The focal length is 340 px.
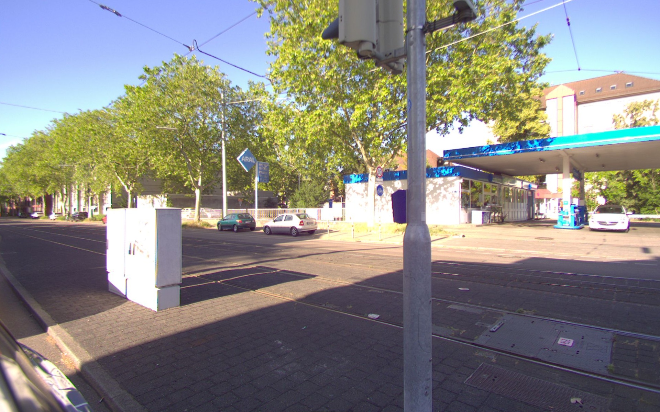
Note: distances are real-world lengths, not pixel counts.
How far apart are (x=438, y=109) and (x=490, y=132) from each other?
2601 inches

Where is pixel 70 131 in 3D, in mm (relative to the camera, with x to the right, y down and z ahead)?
(-36097, -10127, 48742)

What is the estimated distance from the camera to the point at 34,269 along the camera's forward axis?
8.49 m

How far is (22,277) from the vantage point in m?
7.56

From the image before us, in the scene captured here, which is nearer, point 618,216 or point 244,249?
point 244,249

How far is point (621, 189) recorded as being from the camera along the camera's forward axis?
1677 inches

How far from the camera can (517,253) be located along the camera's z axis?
473 inches

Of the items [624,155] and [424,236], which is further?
[624,155]

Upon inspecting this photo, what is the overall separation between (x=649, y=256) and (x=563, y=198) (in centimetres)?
4265

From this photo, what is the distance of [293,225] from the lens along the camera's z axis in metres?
21.2

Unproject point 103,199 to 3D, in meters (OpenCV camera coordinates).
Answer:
(-41.89, -0.97, 64.84)

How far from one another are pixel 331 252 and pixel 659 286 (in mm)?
7717

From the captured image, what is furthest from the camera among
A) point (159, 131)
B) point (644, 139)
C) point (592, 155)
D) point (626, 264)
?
point (159, 131)

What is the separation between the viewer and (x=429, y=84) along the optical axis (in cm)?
192

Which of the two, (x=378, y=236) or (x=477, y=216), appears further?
(x=477, y=216)

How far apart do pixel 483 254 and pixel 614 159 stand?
19.5 metres

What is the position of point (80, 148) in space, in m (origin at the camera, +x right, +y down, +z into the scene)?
(-27.02, -6.08, 37.92)

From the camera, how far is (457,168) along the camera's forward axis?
22.7 meters

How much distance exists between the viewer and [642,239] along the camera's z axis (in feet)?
48.9

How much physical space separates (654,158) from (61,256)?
109 feet

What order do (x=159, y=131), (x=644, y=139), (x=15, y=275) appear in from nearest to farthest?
(x=15, y=275) < (x=644, y=139) < (x=159, y=131)

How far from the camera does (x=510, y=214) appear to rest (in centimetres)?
3261

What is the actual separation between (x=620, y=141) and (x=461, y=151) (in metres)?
7.87
